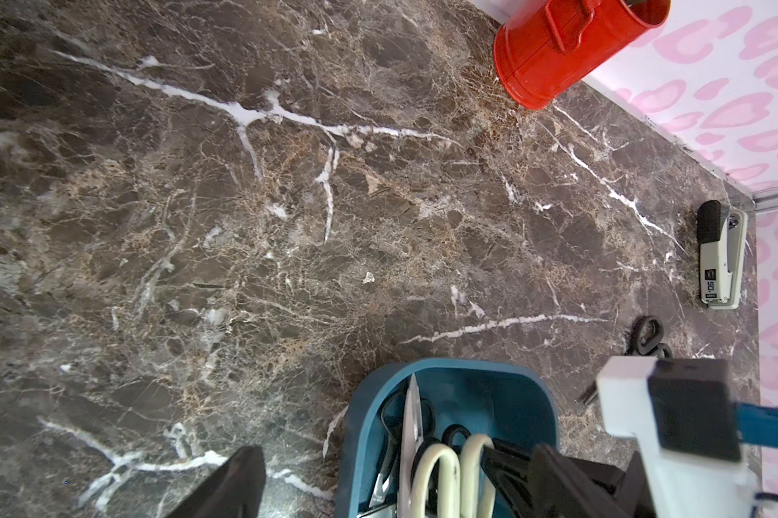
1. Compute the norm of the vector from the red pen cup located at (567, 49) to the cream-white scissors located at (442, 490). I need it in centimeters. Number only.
34.8
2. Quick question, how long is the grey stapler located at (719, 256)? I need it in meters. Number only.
0.146
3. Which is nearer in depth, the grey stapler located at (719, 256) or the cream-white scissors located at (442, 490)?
cream-white scissors
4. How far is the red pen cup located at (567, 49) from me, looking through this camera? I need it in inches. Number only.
10.9
